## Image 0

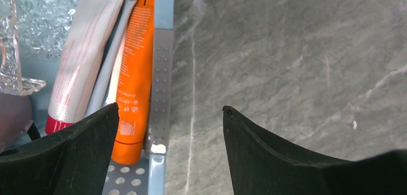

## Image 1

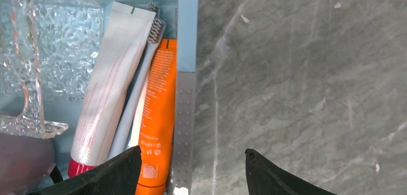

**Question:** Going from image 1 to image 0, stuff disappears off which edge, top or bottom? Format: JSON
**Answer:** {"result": "top"}

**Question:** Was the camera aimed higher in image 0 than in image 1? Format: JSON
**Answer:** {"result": "no"}

